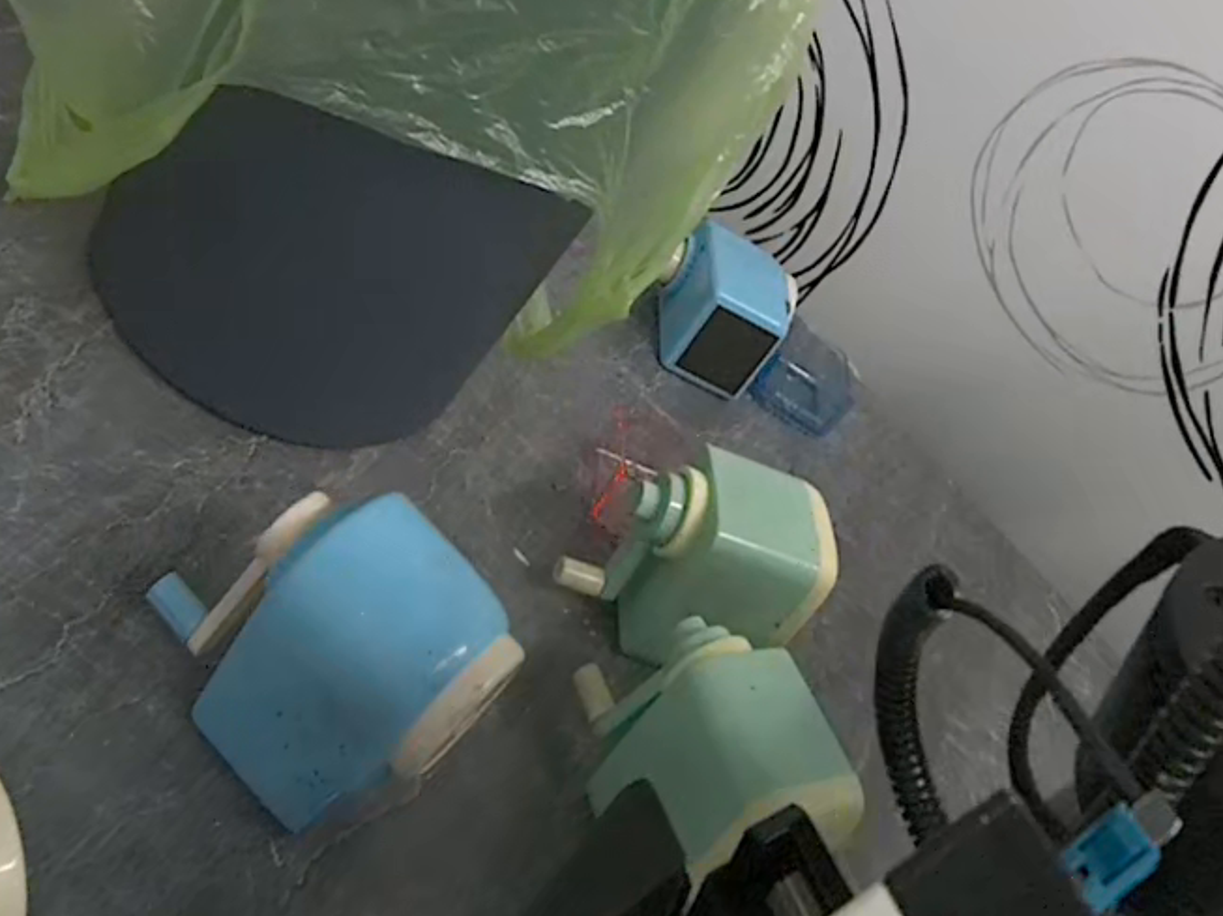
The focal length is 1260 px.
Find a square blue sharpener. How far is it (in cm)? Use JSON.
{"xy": [729, 298], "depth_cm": 66.1}
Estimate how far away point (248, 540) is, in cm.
44.4
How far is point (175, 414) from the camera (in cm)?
46.4
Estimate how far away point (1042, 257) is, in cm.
80.3
